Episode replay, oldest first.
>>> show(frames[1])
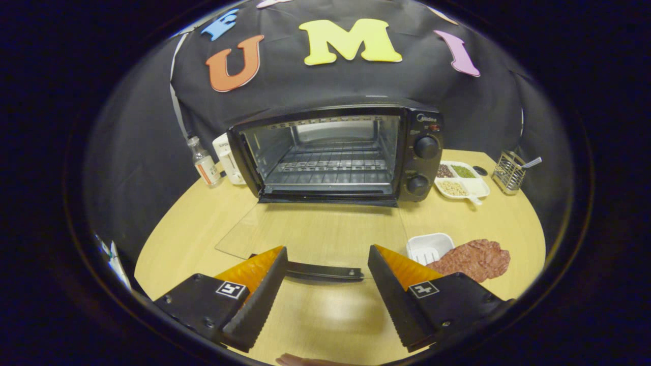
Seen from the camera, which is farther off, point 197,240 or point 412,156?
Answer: Point 197,240 lies farther out.
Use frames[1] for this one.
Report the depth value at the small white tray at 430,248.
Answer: 185 millimeters.
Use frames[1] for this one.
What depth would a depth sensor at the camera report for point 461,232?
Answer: Estimated at 210 millimeters.
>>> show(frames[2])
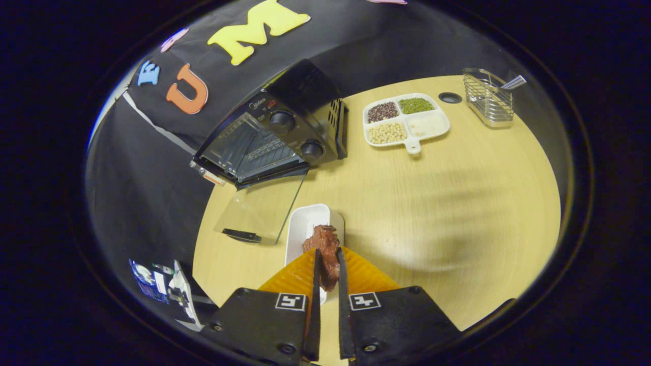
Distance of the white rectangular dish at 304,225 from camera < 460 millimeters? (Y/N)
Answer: Y.
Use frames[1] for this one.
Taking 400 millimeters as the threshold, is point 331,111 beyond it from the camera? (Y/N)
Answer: N.
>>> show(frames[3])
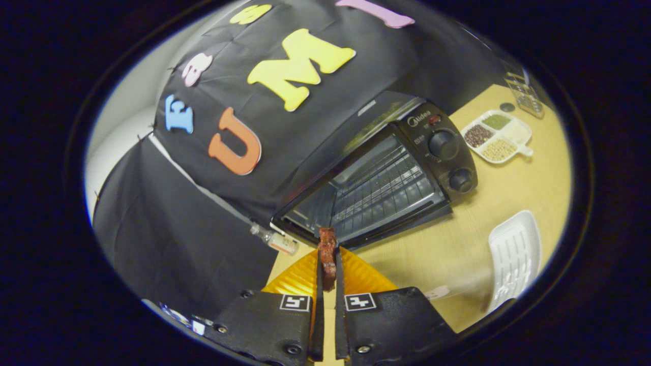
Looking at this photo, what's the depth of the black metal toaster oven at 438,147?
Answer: 154 millimeters, roughly.
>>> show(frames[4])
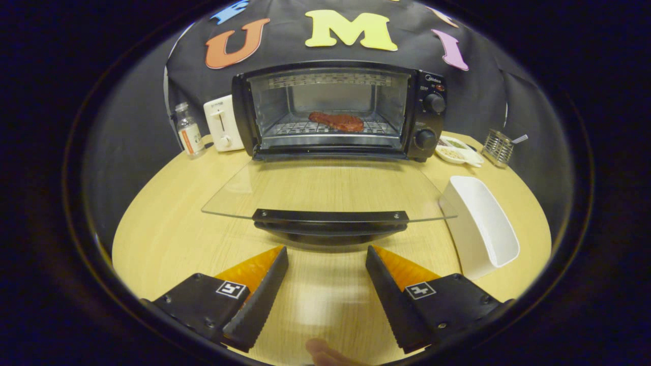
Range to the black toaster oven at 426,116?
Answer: Estimated at 202 millimeters.
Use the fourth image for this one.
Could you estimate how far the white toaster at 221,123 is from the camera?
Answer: I'd estimate 282 millimeters.
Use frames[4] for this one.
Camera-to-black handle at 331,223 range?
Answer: 120 millimeters, roughly.
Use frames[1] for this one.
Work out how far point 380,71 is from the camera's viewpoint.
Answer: Looks like 430 millimeters.
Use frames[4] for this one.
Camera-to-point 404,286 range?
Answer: Close to 73 millimeters.
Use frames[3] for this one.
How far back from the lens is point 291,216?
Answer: Roughly 309 millimeters from the viewpoint.
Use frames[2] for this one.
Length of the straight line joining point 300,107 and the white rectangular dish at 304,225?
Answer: The distance is about 205 millimeters.
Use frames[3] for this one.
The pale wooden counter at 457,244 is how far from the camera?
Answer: I'd say 177 millimeters.
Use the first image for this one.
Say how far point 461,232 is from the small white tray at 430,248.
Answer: 95 millimeters or so.
